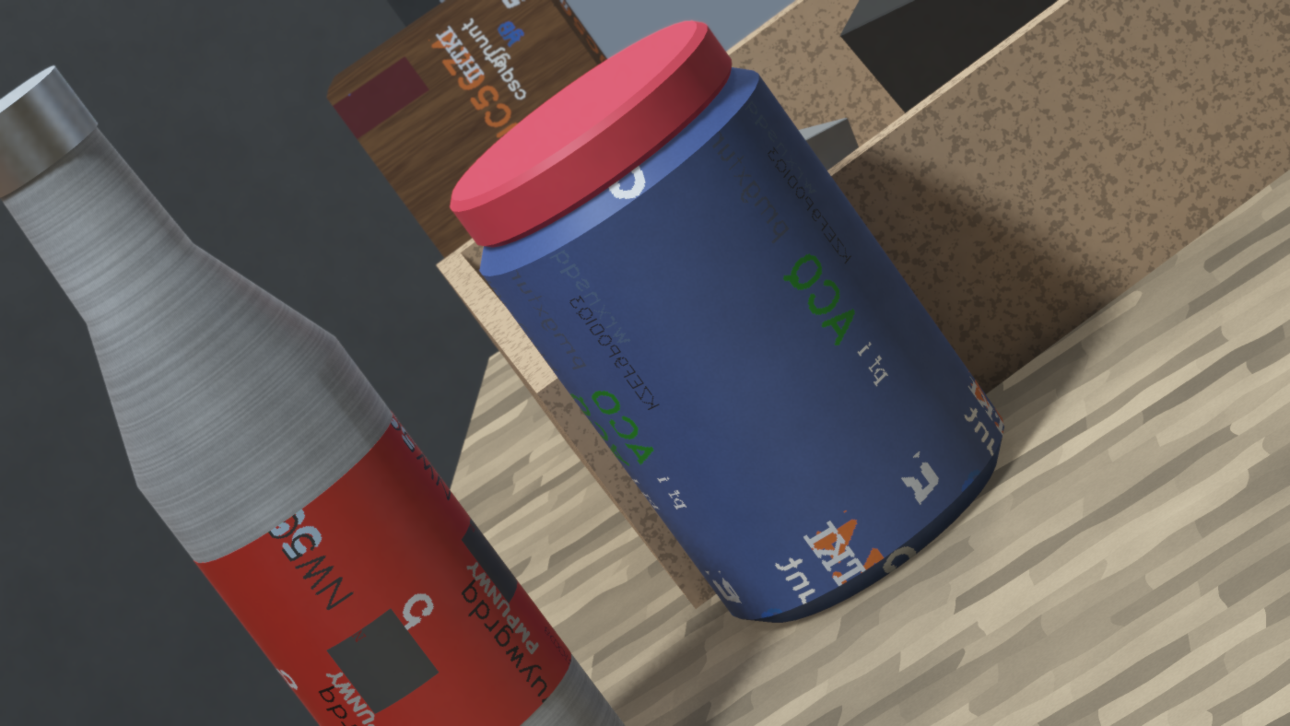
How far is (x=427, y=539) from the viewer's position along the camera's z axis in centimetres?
104.3

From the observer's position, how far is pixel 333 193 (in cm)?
339.5

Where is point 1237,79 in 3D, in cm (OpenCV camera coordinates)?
(16.2, -7.8, 119.0)

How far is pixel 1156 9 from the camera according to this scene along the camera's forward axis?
1.18 meters

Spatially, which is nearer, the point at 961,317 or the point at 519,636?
the point at 519,636

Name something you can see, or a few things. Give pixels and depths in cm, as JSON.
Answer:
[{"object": "jar", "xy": [730, 326], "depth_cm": 108.7}]

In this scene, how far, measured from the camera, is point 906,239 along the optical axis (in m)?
1.18

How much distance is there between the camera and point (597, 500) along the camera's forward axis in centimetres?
135.7

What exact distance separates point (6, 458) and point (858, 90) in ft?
6.99

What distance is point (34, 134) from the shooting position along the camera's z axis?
3.352 ft

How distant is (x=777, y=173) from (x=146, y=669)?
2485 millimetres

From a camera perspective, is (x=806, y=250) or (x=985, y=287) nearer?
(x=806, y=250)

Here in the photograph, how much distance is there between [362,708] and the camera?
1045 millimetres

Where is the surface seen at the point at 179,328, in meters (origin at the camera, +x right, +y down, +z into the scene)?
(-0.110, -0.008, 1.029)

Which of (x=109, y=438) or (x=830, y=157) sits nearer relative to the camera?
(x=830, y=157)

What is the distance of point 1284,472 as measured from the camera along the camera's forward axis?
0.99 m

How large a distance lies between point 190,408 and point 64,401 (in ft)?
8.06

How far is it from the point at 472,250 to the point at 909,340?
13.16 inches
